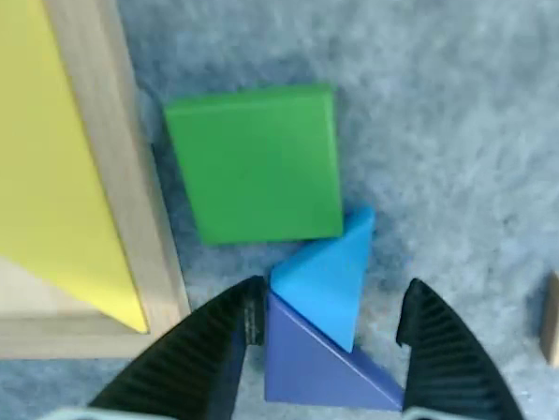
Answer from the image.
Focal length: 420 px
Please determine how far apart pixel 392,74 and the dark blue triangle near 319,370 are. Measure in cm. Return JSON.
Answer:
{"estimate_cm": 8.7}
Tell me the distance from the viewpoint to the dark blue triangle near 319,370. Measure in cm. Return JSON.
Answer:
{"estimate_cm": 12.8}
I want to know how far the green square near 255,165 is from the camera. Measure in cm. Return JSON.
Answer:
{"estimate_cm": 9.3}
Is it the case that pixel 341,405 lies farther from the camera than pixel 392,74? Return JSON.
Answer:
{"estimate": true}
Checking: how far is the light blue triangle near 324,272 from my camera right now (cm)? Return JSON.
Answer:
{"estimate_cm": 11.0}
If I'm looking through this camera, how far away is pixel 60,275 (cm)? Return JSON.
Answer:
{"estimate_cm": 11.2}
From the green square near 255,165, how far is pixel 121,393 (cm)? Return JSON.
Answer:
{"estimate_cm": 5.2}
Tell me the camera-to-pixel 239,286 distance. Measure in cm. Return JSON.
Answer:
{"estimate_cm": 11.3}
